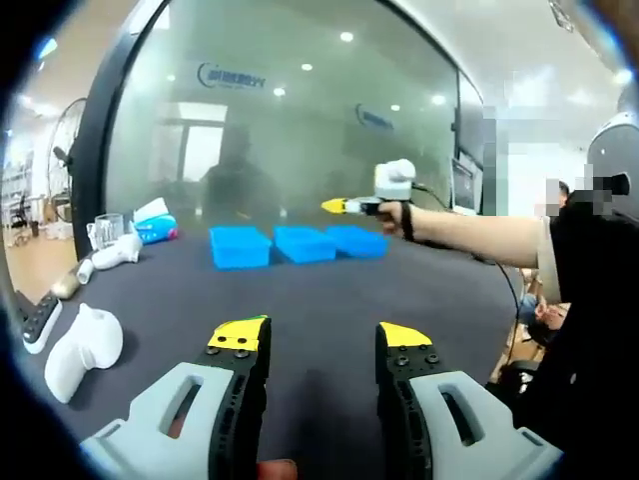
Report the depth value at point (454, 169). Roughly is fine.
32 inches.
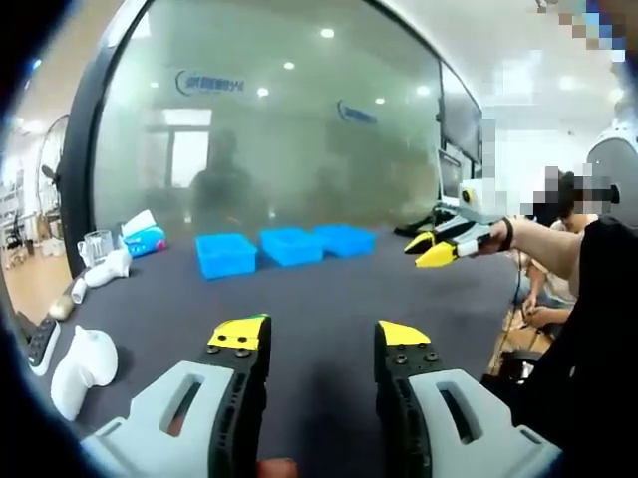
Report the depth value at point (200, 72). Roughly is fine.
18 inches.
